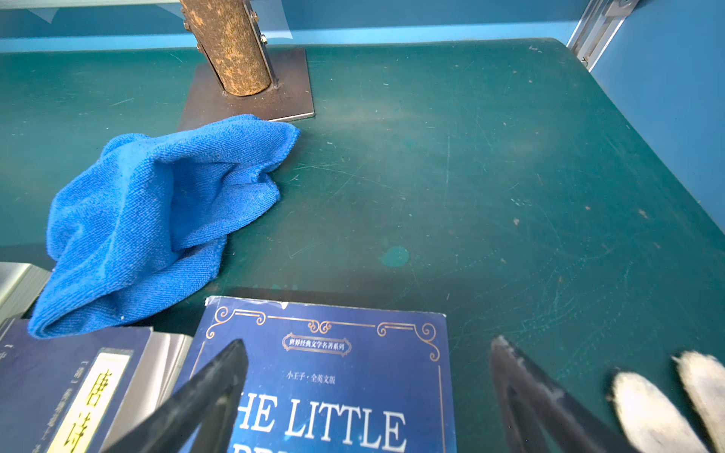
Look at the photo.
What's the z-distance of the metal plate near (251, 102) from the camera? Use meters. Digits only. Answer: 0.294
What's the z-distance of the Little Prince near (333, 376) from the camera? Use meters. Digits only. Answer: 0.137
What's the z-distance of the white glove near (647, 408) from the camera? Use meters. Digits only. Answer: 0.132
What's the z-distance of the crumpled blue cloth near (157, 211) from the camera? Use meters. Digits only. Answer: 0.154
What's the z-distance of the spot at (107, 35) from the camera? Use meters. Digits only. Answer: 0.399
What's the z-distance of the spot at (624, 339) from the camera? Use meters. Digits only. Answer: 0.154
